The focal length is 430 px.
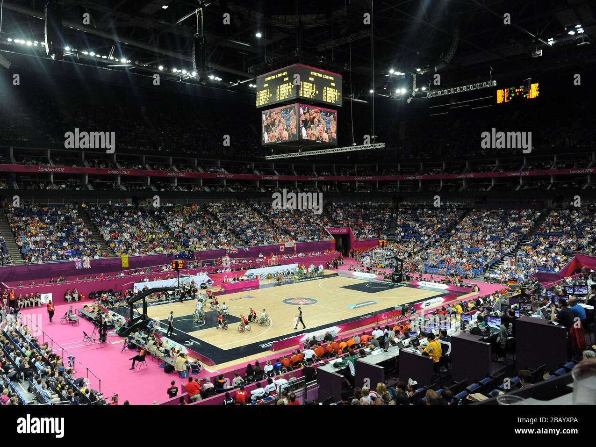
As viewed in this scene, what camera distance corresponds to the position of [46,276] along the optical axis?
3153 centimetres

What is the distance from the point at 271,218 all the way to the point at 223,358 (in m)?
33.9

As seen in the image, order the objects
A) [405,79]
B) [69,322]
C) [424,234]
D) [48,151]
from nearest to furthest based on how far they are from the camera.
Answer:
1. [69,322]
2. [405,79]
3. [48,151]
4. [424,234]

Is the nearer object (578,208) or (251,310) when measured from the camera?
(251,310)

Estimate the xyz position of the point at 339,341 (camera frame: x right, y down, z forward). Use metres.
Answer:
(2.00, 5.68, 20.69)

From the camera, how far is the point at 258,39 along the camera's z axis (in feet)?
113

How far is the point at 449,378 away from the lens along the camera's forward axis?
12983mm

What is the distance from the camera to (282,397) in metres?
13.2

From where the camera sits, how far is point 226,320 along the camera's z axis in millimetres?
26305

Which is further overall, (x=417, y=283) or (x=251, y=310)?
(x=417, y=283)

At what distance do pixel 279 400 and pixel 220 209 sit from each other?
41591 millimetres

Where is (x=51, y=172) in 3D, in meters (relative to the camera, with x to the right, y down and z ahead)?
(-23.51, -4.84, 41.03)

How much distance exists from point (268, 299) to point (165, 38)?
2233cm

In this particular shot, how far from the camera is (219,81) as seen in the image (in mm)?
42708

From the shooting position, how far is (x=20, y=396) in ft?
41.0

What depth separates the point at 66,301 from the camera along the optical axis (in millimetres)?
31004

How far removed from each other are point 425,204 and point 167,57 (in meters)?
37.8

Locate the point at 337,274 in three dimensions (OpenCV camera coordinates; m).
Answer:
(4.09, 5.34, 44.82)

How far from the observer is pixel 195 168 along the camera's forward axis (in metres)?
52.0

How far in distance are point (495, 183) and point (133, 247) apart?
141 ft

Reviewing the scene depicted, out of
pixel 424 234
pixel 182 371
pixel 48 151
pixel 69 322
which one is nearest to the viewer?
pixel 182 371

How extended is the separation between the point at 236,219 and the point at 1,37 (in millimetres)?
27759
